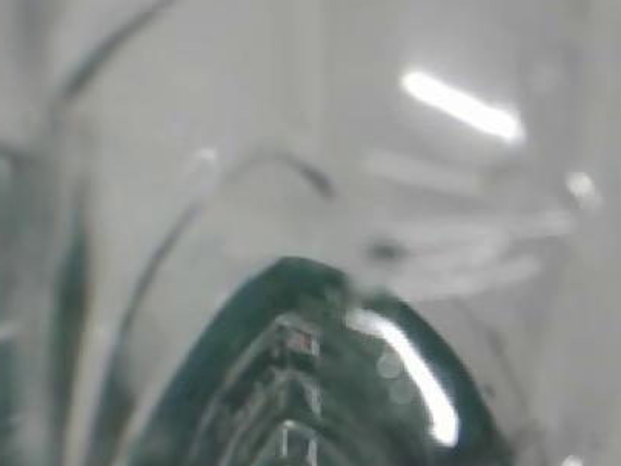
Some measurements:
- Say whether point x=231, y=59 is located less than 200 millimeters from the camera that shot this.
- Nope
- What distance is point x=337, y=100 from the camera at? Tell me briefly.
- Looks like 344 millimeters.
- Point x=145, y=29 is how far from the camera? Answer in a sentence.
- Its depth is about 334 millimeters.
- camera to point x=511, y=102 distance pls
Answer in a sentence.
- That's 354 millimeters.
